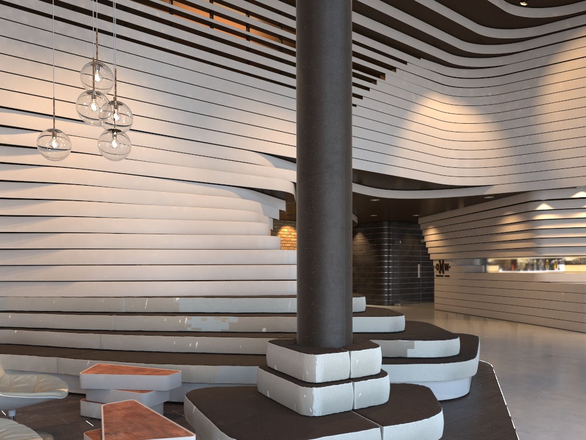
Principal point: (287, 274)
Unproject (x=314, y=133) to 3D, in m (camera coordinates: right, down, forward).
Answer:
(0.18, -0.90, 3.23)

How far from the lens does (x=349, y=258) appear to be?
331cm

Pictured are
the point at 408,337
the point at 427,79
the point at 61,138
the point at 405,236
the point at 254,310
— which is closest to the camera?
the point at 61,138

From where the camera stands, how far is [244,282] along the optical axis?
18.7ft

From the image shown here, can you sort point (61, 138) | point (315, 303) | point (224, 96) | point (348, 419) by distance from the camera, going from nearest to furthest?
point (61, 138), point (348, 419), point (315, 303), point (224, 96)

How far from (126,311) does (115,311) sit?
0.12 m

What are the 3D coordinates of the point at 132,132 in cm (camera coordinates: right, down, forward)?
(-186, -170, 606)

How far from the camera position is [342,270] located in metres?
3.26

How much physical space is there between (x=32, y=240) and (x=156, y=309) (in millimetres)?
1599

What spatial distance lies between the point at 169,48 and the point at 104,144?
4340 millimetres

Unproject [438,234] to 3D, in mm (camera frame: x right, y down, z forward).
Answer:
(4243, -1136, 14130)

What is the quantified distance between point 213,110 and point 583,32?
23.4 feet

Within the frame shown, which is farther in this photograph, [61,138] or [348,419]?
[348,419]

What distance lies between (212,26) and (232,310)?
157 inches

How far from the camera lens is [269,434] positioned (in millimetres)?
2630

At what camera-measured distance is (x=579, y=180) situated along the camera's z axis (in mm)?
9265

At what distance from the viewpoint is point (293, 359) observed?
313cm

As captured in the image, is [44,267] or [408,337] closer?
[408,337]

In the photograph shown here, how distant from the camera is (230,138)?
6.92m

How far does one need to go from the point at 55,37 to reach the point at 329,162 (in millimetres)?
4041

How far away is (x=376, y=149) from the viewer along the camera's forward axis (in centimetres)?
882

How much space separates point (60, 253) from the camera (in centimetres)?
562

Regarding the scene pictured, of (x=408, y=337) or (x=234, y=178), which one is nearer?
(x=408, y=337)
